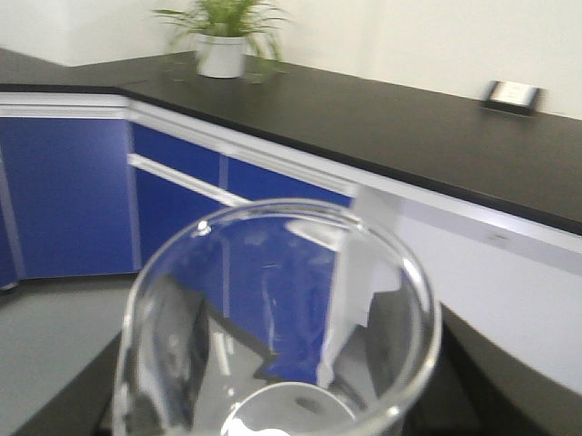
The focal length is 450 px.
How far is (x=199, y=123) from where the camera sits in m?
1.195

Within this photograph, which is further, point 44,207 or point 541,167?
point 44,207

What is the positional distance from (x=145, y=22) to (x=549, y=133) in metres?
1.405

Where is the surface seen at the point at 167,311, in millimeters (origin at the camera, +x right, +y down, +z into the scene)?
(-27, 21, 102)

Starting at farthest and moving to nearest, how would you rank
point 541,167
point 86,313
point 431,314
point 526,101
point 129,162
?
point 86,313 → point 129,162 → point 526,101 → point 541,167 → point 431,314

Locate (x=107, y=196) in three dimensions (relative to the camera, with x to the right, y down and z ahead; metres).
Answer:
(-0.598, -0.069, 1.489)

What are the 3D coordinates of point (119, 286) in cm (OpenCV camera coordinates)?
(-64.2, 25.6, 172.2)

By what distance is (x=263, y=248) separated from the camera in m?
0.123

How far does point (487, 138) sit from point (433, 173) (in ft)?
1.024

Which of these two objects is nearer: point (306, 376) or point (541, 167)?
point (306, 376)

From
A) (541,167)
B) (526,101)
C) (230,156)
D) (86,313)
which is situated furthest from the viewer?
(86,313)

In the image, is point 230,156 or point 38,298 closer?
point 230,156

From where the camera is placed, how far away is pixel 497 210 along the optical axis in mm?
831

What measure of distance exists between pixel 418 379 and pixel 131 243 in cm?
160.5

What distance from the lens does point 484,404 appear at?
8.0 cm

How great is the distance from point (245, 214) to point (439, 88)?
5.108ft

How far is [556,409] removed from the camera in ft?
0.225

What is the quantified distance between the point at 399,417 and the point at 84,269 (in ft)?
5.545

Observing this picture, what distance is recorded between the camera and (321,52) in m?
1.720

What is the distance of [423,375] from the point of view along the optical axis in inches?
3.45

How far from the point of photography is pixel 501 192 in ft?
2.725

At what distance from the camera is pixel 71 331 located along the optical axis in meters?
1.505

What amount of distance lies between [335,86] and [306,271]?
144.9cm
